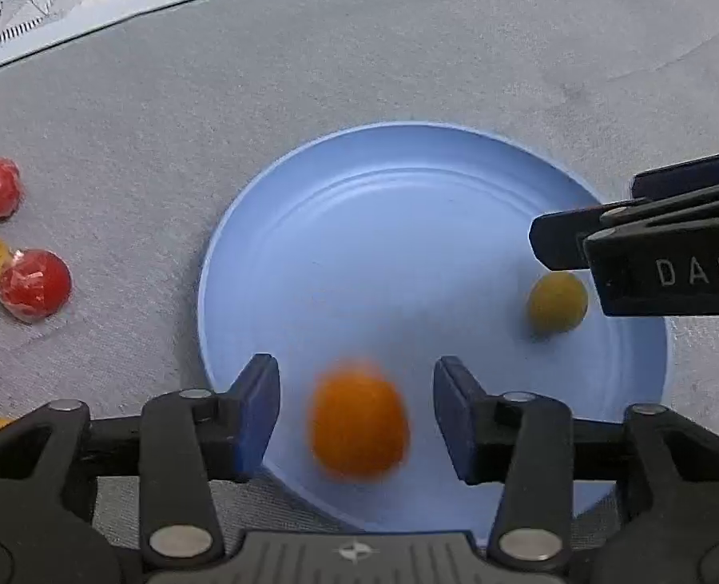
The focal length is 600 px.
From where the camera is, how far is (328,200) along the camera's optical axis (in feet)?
0.915

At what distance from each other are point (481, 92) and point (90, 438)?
0.313 m

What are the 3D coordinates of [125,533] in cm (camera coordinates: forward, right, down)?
(18.8, -8.2, 8.8)

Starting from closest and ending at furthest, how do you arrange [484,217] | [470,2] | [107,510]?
[107,510] < [484,217] < [470,2]

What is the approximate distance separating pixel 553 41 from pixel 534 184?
16.0cm

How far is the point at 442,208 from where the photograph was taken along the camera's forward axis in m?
0.286

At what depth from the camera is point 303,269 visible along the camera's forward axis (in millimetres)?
262

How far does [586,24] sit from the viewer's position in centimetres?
39.6

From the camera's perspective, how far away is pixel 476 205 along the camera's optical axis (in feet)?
0.949

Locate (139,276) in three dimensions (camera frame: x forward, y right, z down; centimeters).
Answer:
(25.7, -10.0, -0.6)

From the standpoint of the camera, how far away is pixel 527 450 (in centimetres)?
8.6

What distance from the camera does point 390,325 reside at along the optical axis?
254 mm

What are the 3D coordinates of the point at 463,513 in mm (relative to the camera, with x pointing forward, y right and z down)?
(199, 37, 79)

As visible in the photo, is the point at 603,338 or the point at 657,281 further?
the point at 603,338

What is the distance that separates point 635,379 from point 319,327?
13.9 cm

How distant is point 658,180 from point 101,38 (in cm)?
34.2

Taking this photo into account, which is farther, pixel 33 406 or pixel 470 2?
pixel 470 2

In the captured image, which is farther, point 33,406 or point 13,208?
point 13,208

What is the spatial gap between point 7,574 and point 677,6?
0.578 metres

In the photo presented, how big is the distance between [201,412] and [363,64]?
0.956 feet

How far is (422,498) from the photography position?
0.203 meters

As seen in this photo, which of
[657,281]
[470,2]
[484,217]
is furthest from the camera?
[470,2]

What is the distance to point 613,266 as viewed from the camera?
125 mm
